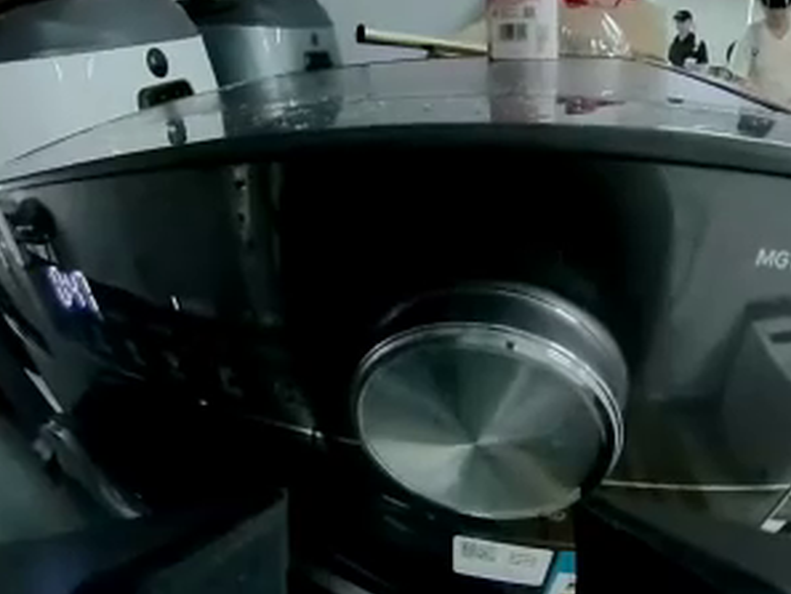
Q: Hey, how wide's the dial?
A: approximately 57 mm
